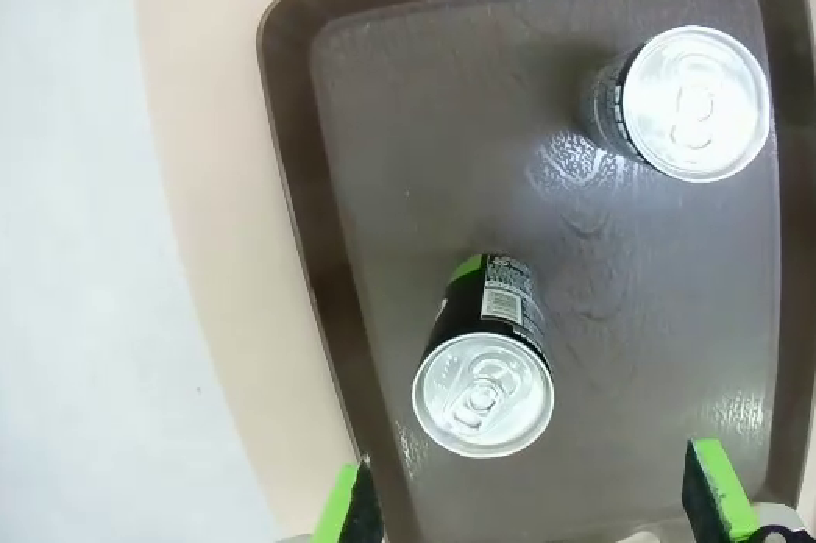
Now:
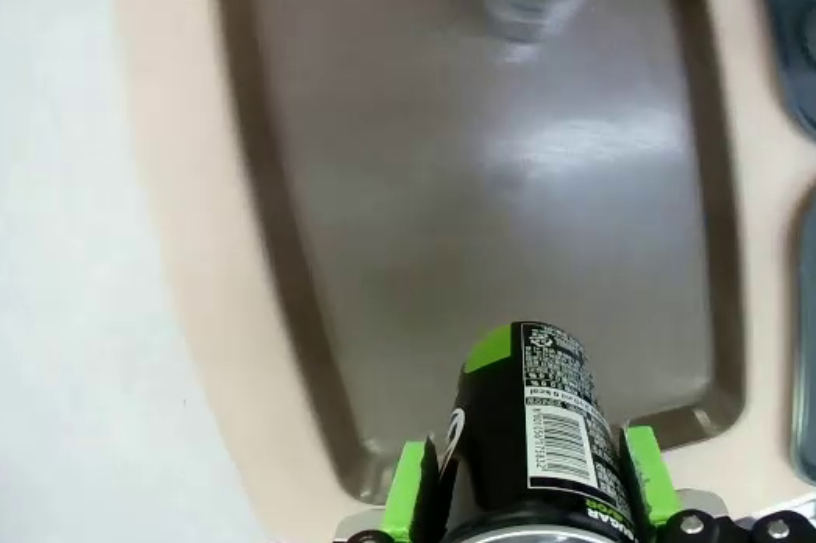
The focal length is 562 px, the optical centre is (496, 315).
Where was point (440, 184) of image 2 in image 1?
hidden
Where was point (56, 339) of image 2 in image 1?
[93, 400]
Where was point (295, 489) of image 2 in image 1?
out of view
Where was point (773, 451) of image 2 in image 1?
hidden
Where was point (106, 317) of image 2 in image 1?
[150, 388]
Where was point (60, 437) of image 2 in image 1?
[95, 489]
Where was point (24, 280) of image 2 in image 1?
[55, 338]
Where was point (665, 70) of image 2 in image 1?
[766, 189]
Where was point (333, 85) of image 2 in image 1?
[413, 179]
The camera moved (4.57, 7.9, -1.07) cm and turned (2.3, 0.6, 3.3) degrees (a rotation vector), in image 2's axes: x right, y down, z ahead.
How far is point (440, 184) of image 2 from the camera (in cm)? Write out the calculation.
Match in image 1: hidden, so can't triangulate
Depth by eye ≈ 33.0 cm
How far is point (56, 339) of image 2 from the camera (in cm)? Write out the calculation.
Match in image 1: (93, 400)
Lens distortion: too large to triangulate
Depth by eye ≈ 35.8 cm
